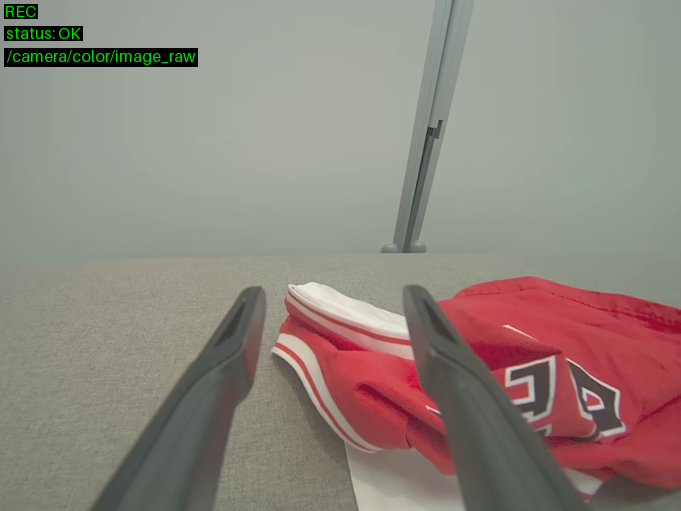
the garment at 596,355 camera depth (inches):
8.9
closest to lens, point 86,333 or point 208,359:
point 208,359
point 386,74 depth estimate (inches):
24.8
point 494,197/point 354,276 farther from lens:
point 494,197
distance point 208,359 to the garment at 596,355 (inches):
10.0
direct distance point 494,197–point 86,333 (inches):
30.7
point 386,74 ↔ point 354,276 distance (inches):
16.5
